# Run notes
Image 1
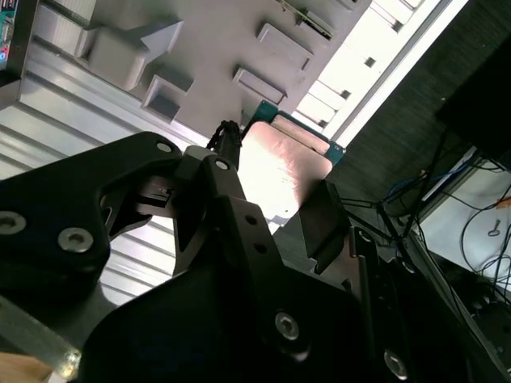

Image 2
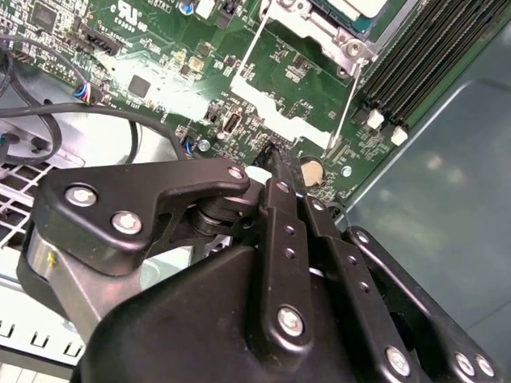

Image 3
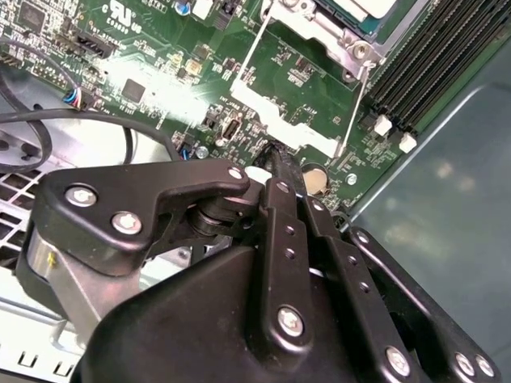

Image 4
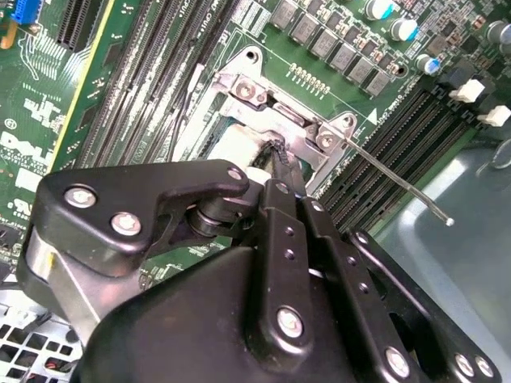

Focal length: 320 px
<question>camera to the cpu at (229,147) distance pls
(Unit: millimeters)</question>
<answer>about 155 millimeters</answer>
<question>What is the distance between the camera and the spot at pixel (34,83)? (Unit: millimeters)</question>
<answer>about 144 millimeters</answer>
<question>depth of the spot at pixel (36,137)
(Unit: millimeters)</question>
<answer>about 157 millimeters</answer>
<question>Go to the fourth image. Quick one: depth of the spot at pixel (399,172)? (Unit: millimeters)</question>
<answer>about 171 millimeters</answer>
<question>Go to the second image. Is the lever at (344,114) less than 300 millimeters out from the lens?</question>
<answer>yes</answer>
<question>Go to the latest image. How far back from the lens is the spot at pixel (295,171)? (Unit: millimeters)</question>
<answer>about 153 millimeters</answer>
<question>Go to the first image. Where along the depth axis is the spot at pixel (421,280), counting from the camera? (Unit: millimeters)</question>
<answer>about 107 millimeters</answer>
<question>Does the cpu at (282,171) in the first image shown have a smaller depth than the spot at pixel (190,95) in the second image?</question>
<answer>yes</answer>
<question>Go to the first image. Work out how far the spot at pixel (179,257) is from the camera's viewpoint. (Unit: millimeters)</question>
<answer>about 104 millimeters</answer>
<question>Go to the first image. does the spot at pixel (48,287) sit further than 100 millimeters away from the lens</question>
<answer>no</answer>
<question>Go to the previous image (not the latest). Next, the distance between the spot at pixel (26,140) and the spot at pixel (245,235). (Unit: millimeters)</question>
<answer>about 184 millimeters</answer>
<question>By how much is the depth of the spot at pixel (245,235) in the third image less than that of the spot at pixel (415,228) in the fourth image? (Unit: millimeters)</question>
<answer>63 millimeters</answer>
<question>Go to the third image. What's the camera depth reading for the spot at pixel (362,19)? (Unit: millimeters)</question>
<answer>about 163 millimeters</answer>
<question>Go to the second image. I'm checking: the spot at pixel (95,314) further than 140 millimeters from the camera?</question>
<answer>no</answer>
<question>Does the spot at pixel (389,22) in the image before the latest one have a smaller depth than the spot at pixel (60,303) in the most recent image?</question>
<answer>no</answer>
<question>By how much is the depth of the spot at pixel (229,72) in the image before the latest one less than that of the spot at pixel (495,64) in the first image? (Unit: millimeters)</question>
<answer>915 millimeters</answer>
